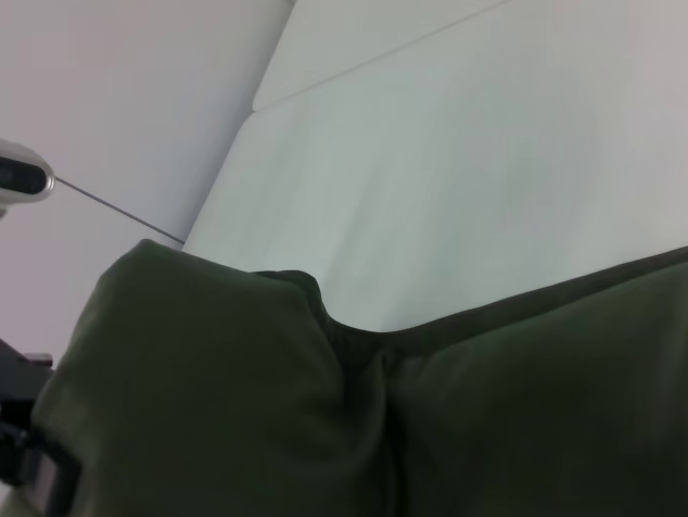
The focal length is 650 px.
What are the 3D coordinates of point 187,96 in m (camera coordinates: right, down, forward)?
(-0.213, -0.221, 0.902)

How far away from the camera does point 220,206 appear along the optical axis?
835 mm

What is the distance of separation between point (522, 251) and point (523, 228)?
1.6cm

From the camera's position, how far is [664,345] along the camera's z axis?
10.82 inches

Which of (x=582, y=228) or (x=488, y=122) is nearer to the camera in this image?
(x=582, y=228)

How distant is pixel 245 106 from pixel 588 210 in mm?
685

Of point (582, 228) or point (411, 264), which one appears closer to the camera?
point (582, 228)

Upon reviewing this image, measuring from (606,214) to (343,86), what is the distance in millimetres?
408

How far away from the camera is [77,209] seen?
83.5 centimetres

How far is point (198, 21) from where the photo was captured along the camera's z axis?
90.5 centimetres

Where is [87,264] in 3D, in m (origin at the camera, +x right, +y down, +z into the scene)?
(-0.325, 0.008, 0.844)

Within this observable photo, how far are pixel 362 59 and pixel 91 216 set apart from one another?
1.334 ft

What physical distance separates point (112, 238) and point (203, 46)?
0.29 m

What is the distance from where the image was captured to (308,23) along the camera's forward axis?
0.88m

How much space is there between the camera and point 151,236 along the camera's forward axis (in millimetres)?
885

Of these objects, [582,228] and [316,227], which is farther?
[316,227]

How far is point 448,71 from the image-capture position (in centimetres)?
52.8

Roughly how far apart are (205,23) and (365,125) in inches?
16.53

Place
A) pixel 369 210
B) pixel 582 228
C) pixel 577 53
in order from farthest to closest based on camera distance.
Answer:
pixel 369 210 > pixel 577 53 > pixel 582 228

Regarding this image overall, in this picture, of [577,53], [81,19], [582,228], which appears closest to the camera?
[582,228]

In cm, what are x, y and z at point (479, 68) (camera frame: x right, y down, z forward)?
(10.1, -14.1, 49.3)

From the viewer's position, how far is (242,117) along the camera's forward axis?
944 millimetres

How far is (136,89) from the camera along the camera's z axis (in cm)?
86.6
